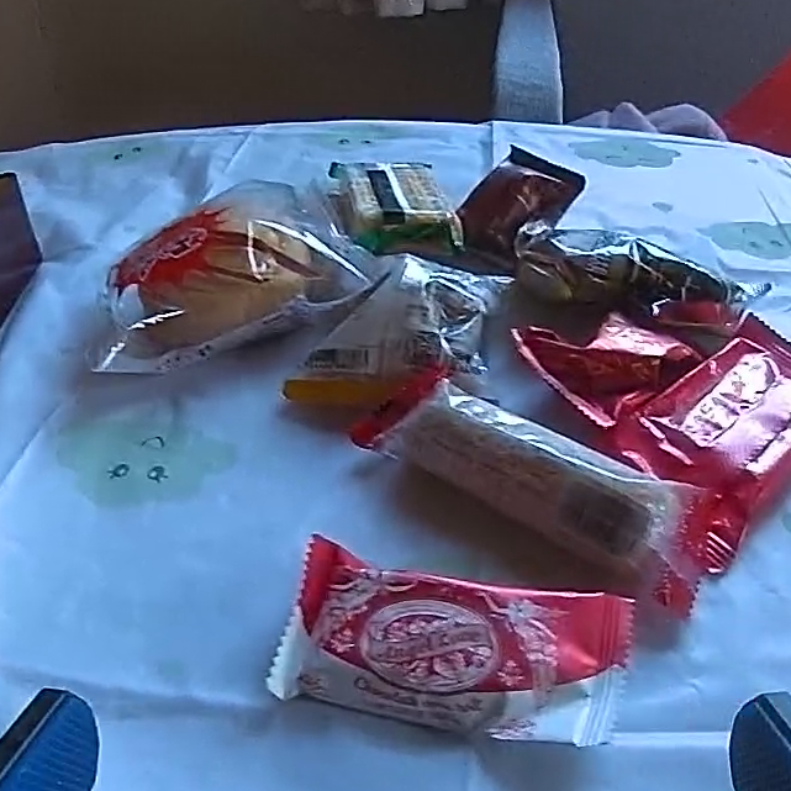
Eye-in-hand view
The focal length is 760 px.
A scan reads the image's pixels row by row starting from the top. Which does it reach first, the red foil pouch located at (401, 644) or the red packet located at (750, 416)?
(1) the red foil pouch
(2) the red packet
(2)

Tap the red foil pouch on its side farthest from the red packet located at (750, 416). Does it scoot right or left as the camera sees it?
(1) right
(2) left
(1)

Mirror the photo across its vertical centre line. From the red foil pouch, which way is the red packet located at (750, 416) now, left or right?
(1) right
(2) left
(2)

